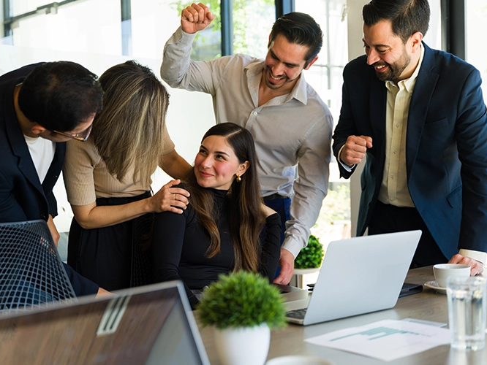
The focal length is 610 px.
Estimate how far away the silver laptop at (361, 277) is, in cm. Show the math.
Endpoints: (287, 320), (420, 230)
Actual span ≈ 37.9 cm
Apparent span = sqrt((420 - 287)^2 + (320 - 230)^2) = 161 px
Depth = focal length * actual span / apparent span = 610 * 37.9 / 161 = 143.6 cm
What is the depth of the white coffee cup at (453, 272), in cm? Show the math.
Endpoints: (434, 276), (470, 273)
Actual span ≈ 10.2 cm
Apparent span = sqrt((470 - 434)^2 + (276 - 273)^2) = 36 px
Depth = focal length * actual span / apparent span = 610 * 10.2 / 36 = 172.8 cm
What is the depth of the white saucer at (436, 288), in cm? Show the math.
Endpoints: (424, 283), (446, 292)
Actual span ≈ 6.8 cm
Apparent span = sqrt((446 - 424)^2 + (292 - 283)^2) = 24 px
Depth = focal length * actual span / apparent span = 610 * 6.8 / 24 = 172.8 cm
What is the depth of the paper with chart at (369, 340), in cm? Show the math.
Endpoints: (305, 340), (450, 339)
Actual span ≈ 30.3 cm
Apparent span = sqrt((450 - 305)^2 + (340 - 339)^2) = 145 px
Depth = focal length * actual span / apparent span = 610 * 30.3 / 145 = 127.5 cm
